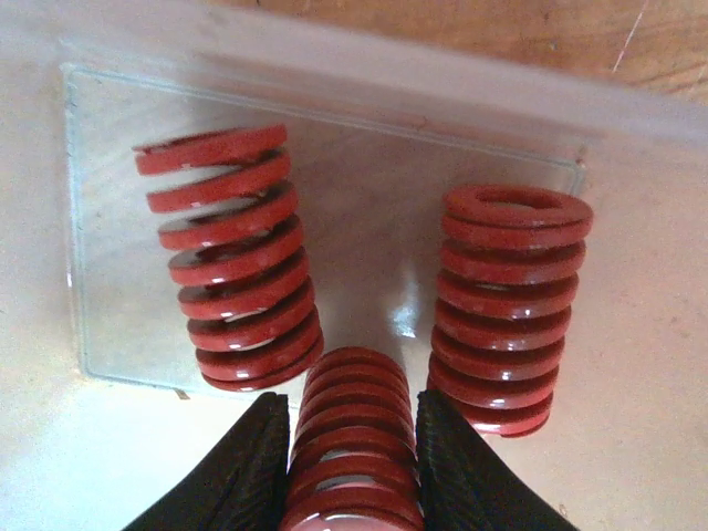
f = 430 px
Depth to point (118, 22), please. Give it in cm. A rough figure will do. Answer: 9 centimetres.
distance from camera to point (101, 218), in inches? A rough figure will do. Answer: 4 inches.
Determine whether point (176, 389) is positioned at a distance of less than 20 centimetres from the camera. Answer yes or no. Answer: Yes.
